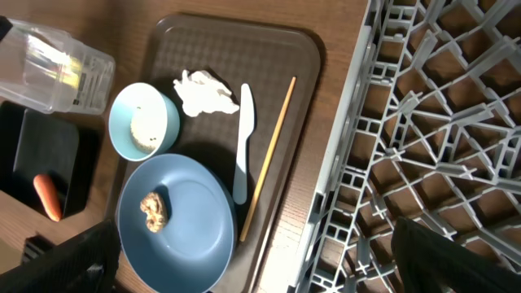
Q: After giving the photo a quarter turn to the right, is the gripper above or below the light blue cup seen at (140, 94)?
A: below
Q: Panning which way, left or right, would be a mistake if you want the light blue cup centred in the shot?
A: right
